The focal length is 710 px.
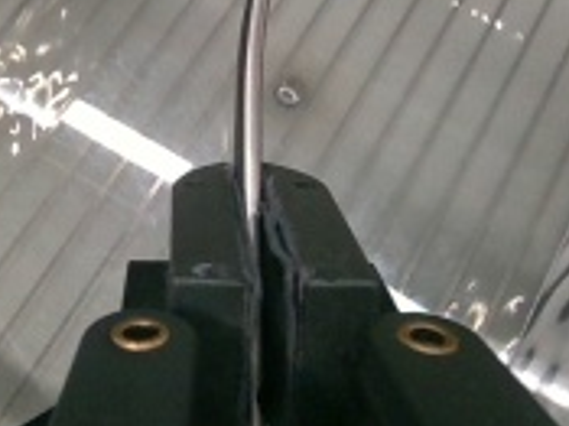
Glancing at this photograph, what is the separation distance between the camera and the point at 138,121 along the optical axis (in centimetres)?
17.4

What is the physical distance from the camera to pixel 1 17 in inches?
6.81

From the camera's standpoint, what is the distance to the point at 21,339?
0.156m

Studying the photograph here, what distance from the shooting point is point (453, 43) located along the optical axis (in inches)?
7.73

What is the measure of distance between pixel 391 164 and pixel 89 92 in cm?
7.9

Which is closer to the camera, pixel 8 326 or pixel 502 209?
pixel 8 326

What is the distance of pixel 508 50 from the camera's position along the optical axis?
7.81 inches

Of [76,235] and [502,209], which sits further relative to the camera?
[502,209]

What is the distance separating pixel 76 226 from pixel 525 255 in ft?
0.354

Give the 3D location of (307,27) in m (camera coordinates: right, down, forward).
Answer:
(0.006, -0.050, 0.190)

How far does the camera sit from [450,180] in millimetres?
185

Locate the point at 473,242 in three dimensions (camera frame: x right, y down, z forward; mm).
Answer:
(45, 7, 181)

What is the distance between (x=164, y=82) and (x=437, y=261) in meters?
0.080

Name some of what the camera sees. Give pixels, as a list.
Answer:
- shiny fork (258,24)

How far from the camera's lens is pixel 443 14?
0.199 meters

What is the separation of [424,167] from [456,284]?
0.030 metres

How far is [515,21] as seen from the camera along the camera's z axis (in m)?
0.201
